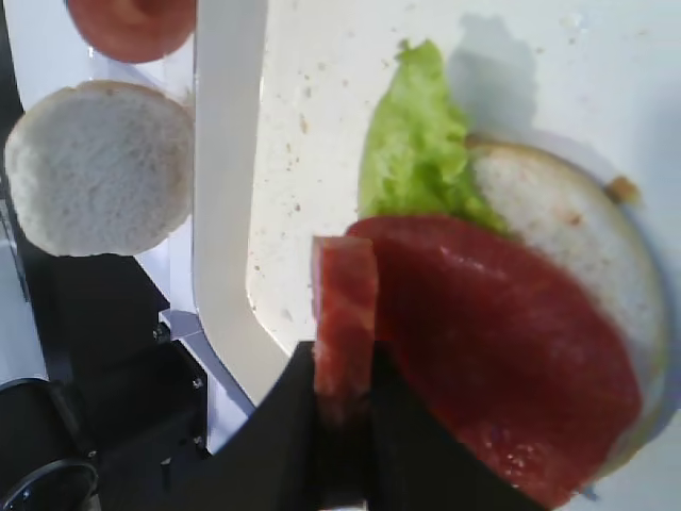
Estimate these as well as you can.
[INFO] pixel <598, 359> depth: 0.104 metres.
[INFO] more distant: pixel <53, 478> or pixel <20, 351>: Pixel <20, 351>.
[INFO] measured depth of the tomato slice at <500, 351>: 0.115 metres.
